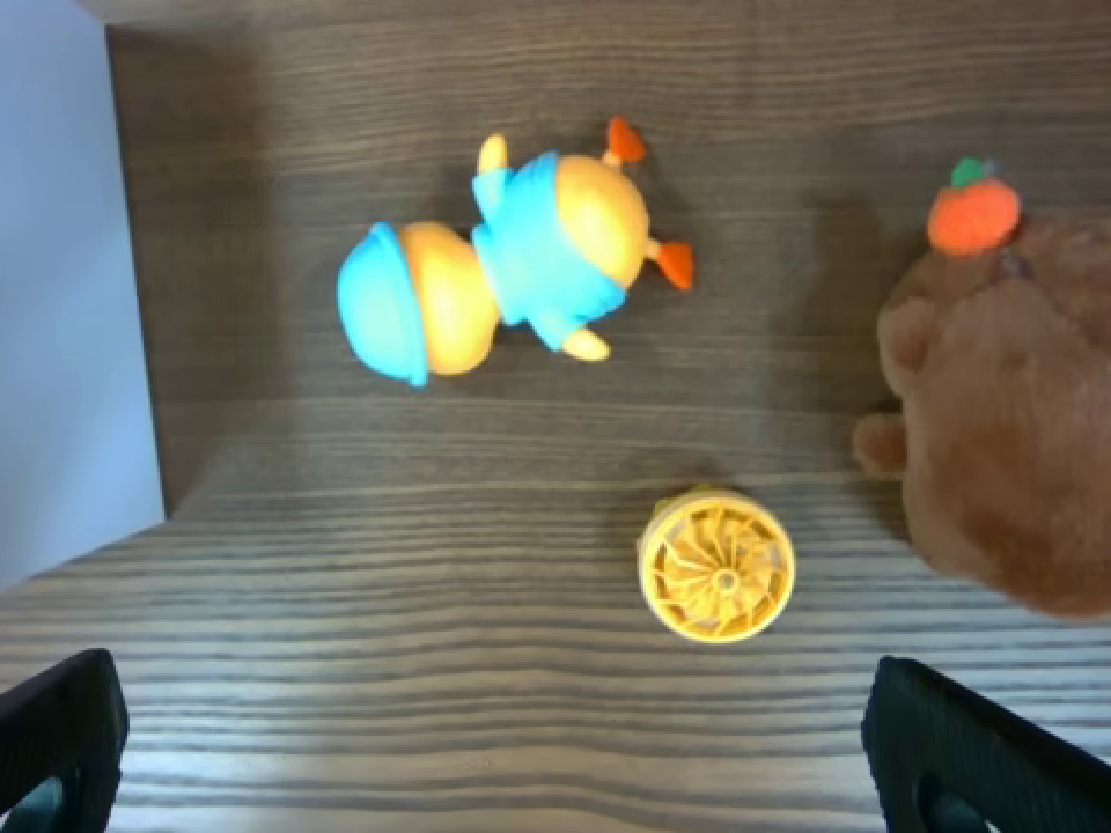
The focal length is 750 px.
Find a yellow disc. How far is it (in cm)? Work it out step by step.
Position in the image: (716, 542)
Endpoints: (639, 565), (795, 565)
Apparent size = 795 - 639 = 156 px
True size ~ 5.1 cm
Distance from the camera = focal length * true size / apparent size = 750 * 5.1 / 156 = 24.5 cm
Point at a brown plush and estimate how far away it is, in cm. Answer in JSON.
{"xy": [1065, 440], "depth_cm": 18.1}
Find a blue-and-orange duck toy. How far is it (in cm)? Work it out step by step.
Position in the image: (545, 267)
Endpoints: (341, 276), (649, 233)
Apparent size = sqrt((649 - 341)**2 + (276 - 233)**2) = 311 px
True size ~ 9.7 cm
Distance from the camera = focal length * true size / apparent size = 750 * 9.7 / 311 = 23.4 cm
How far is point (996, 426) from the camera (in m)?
0.194
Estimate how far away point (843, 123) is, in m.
0.258
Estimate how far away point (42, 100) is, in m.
0.239
